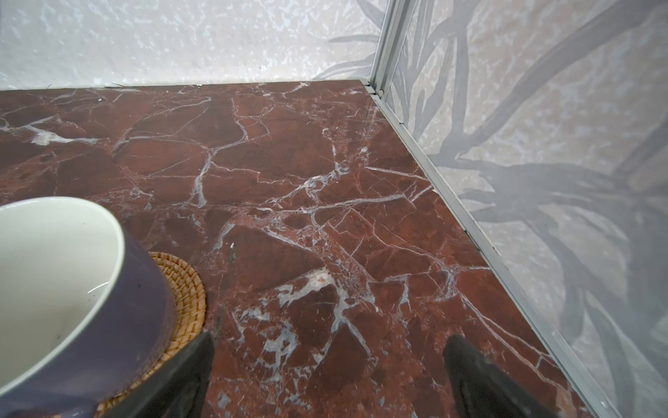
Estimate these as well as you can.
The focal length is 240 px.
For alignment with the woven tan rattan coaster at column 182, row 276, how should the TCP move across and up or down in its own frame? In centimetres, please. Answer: Move the gripper 12cm to the left and 5cm down.
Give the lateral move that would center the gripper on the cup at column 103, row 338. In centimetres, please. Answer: From here, 10cm to the left.
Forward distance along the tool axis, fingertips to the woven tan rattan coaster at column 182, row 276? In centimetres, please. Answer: Approximately 9cm.
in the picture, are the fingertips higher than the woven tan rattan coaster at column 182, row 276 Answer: No.
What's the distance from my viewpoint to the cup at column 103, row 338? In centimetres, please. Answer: About 10cm from the camera.
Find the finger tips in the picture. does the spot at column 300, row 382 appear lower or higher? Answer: The spot at column 300, row 382 is lower in the picture.
